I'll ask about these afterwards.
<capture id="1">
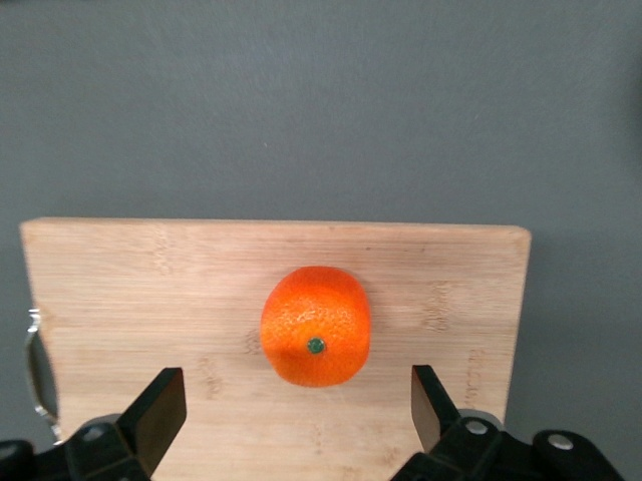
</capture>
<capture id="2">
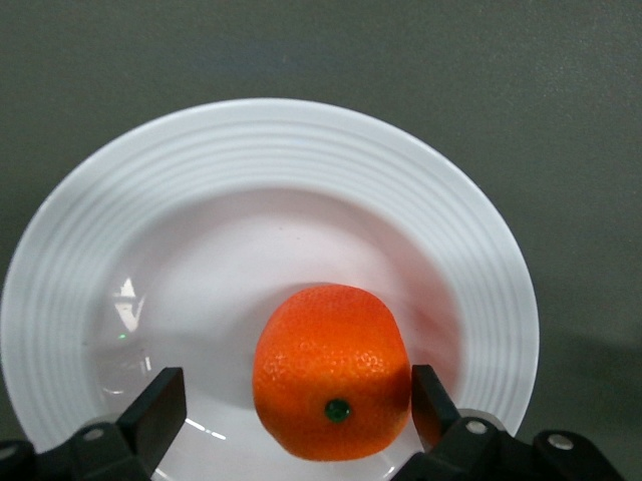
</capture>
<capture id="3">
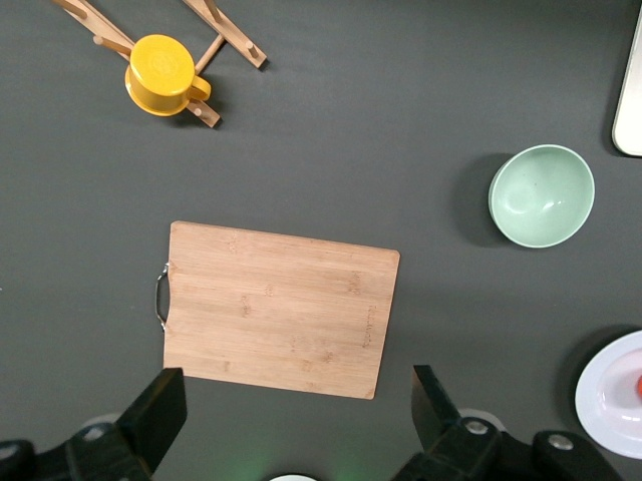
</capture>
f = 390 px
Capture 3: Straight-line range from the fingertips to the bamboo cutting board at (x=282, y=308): 41.6 centimeters.
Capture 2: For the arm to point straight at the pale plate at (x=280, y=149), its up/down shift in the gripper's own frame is 10.0 centimeters up.
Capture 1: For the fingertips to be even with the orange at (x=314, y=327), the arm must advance 4.6 centimeters.
